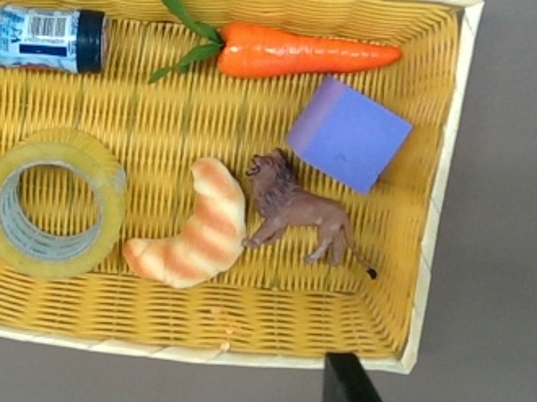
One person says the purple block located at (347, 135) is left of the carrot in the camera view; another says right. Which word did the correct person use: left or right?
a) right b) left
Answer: a
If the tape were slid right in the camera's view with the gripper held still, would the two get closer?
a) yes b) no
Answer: a
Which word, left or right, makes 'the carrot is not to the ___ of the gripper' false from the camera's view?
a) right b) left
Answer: a
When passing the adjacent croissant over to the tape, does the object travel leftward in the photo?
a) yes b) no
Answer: a
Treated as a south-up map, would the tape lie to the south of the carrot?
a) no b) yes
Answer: a
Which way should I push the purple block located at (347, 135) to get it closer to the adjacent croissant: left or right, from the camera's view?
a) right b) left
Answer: b
